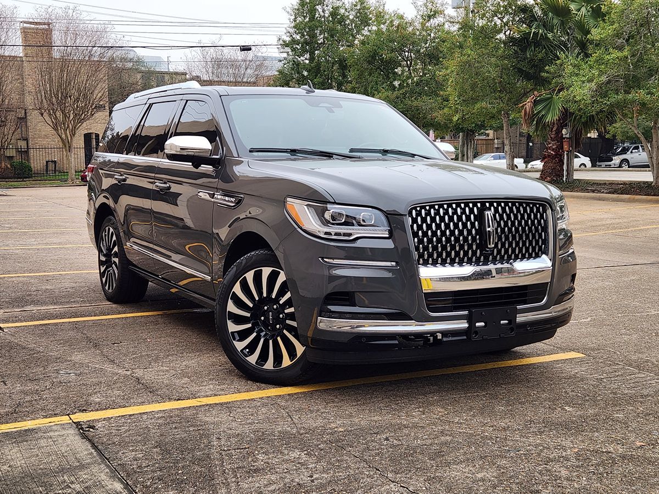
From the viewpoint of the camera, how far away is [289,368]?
183 inches

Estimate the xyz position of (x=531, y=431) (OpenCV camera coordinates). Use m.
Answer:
(1.08, 0.99, 4.05)

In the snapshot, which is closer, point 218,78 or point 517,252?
point 517,252

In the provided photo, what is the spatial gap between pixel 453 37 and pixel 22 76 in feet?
80.6

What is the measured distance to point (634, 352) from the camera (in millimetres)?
5707

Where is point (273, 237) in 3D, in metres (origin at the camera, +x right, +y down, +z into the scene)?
(-0.34, -0.06, 4.57)

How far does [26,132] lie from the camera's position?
145 feet

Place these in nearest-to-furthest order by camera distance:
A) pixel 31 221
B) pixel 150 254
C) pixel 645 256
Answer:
pixel 150 254, pixel 645 256, pixel 31 221

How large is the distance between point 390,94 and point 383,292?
3252 centimetres

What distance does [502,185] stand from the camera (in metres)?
4.67

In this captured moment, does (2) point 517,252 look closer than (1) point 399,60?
Yes

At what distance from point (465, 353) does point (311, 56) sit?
41131 mm

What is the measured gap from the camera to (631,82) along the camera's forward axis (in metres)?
20.9

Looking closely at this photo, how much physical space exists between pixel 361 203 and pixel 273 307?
89cm

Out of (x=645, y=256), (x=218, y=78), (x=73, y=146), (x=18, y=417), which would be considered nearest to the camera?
(x=18, y=417)

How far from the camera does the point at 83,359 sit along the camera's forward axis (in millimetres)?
5438

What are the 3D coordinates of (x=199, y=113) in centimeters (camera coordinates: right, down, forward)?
(-102, -104, 594)

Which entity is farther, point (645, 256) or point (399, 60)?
point (399, 60)

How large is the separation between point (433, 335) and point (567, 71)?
20.1 metres

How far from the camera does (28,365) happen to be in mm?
5242

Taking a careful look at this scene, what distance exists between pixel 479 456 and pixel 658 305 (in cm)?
458

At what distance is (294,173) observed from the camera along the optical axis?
186 inches

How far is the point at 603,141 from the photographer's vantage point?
58750mm
